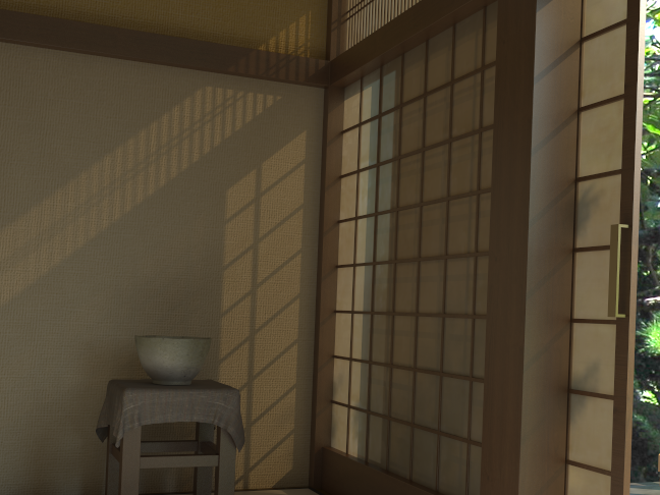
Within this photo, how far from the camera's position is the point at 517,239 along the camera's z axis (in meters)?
3.16

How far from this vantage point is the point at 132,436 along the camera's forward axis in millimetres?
4024

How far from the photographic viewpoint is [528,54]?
3.19 m

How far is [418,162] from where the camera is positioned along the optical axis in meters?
4.17

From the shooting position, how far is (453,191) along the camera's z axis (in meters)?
3.82

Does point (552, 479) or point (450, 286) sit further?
point (450, 286)

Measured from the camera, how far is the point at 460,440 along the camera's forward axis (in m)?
3.61

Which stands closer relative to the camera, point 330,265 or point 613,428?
point 613,428

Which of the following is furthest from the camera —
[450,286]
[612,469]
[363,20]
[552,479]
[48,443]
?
[363,20]

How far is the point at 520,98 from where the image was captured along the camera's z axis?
10.5 ft

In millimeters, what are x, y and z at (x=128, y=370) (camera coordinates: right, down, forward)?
(-1034, 634, 4677)

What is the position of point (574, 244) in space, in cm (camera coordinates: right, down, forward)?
(87, -1, 317)

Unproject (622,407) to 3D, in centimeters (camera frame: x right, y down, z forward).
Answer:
(95, 52, 285)

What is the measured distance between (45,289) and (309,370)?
1456mm

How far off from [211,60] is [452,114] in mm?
1555

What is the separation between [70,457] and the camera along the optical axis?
4.55m

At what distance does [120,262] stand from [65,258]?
0.27 metres

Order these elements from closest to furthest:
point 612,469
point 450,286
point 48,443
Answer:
point 612,469 < point 450,286 < point 48,443

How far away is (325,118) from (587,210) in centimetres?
225

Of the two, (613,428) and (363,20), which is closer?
(613,428)

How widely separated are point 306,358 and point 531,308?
7.01ft

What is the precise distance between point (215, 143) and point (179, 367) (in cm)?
131

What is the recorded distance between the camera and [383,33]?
442 centimetres
